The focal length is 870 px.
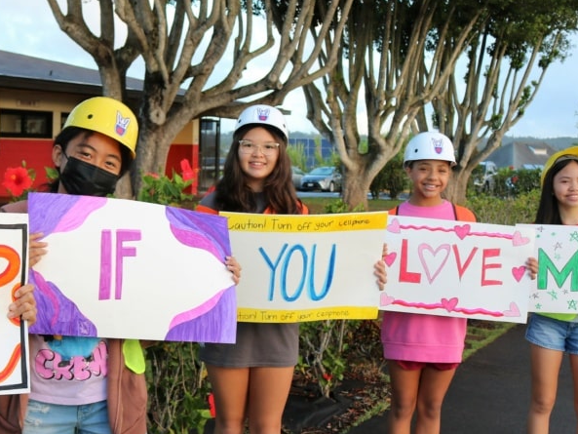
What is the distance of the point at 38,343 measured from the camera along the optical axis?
2.88 m

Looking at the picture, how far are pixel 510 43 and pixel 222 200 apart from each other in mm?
23112

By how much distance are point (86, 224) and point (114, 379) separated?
0.55 metres

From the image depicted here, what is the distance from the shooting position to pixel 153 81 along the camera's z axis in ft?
44.2

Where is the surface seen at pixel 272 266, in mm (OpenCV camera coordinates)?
(-74, 216, 3788)

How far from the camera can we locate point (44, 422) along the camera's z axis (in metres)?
2.82

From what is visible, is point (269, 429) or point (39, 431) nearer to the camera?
point (39, 431)

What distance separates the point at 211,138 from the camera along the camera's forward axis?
108ft

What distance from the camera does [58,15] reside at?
1247cm

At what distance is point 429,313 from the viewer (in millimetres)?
4303

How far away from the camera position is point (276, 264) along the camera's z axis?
380cm

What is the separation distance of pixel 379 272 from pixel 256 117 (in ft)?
3.05

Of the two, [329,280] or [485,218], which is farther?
[485,218]

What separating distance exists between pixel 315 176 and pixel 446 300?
42.7m

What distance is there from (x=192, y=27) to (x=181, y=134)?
55.1 ft

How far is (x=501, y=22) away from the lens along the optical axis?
21715 mm

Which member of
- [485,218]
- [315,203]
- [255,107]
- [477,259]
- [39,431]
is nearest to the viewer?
[39,431]

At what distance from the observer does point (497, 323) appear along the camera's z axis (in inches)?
430

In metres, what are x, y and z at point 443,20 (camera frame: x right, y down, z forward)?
(3.66, -4.67, 21.43)

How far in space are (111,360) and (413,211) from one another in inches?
80.5

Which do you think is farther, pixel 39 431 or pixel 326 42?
pixel 326 42

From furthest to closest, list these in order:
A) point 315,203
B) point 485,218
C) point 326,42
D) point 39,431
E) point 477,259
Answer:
point 315,203 > point 326,42 > point 485,218 > point 477,259 > point 39,431

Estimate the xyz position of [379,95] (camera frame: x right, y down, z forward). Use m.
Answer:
(2.12, -2.87, 21.02)
